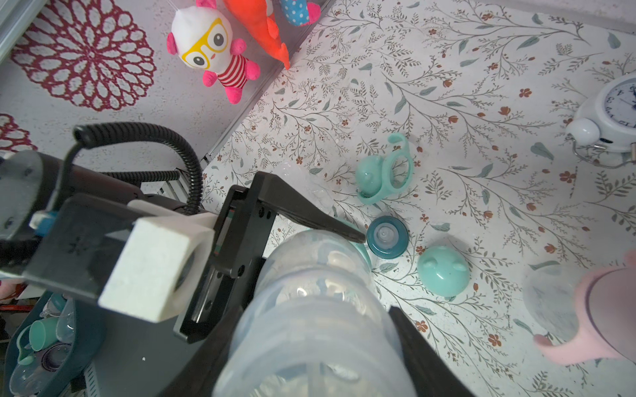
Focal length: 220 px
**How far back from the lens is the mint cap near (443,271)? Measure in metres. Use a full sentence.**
From the viewpoint of this photo, the mint cap near (443,271) is 0.30 metres away.

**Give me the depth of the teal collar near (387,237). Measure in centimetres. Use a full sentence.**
The estimated depth of the teal collar near (387,237) from the camera is 36 centimetres.

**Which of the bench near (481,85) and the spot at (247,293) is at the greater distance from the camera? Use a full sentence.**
In this photo, of the bench near (481,85) and the spot at (247,293), the more distant one is the bench near (481,85).

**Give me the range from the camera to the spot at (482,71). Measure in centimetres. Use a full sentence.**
Seen from the camera, the spot at (482,71) lies at a depth of 40 centimetres.

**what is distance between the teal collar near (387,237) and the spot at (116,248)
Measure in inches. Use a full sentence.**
The teal collar near (387,237) and the spot at (116,248) are 14 inches apart.

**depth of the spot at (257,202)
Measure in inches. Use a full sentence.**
The depth of the spot at (257,202) is 6 inches.

